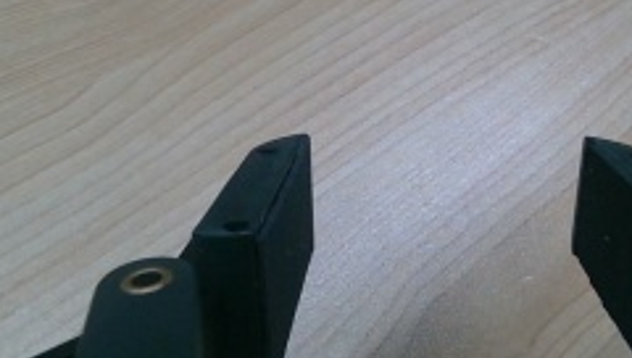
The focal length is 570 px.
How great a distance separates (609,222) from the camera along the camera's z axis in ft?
0.276

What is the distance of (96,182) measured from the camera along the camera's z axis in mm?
164

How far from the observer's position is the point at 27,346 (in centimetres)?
14.0

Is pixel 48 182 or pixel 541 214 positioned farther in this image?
pixel 48 182

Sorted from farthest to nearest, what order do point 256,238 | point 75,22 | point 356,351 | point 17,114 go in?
1. point 75,22
2. point 17,114
3. point 356,351
4. point 256,238

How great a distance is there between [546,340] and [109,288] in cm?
9.8

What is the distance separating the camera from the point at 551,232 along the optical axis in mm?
140

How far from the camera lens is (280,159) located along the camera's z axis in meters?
0.092

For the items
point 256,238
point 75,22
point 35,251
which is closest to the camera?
point 256,238

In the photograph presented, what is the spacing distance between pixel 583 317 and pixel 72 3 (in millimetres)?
192

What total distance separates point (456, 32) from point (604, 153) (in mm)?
107

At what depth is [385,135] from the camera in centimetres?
16.3

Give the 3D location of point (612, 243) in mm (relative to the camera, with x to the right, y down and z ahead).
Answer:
(46, 10, 83)

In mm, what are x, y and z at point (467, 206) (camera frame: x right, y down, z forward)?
(40, 7, 147)

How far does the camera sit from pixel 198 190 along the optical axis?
6.26 inches

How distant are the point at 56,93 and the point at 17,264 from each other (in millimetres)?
57

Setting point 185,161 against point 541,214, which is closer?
point 541,214

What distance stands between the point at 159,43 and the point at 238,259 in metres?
0.138

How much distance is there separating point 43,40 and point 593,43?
0.182 m

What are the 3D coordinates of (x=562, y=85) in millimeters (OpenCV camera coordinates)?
(76, -29, 166)

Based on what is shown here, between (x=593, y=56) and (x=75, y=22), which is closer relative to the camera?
(x=593, y=56)

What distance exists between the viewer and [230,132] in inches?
6.65

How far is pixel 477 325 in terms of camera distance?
13.0 cm
